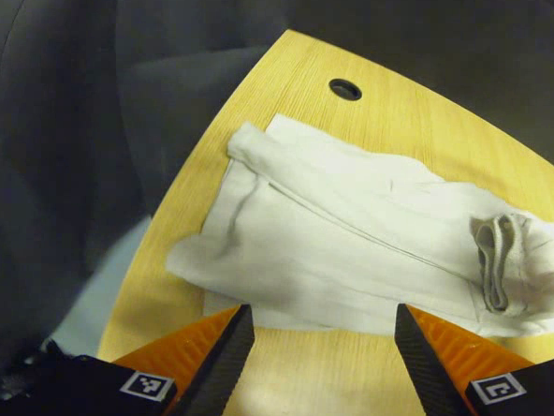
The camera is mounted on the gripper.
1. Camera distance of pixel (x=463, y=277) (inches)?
11.3 in, roughly.
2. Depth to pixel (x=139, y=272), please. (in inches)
It's roughly 8.3 in from the lens.
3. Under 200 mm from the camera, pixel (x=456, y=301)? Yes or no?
No.
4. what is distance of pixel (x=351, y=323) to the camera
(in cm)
Maybe 23.9 cm.
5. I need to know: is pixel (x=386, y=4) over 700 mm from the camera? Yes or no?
No.
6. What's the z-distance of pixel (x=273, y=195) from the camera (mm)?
Close to 281 mm.
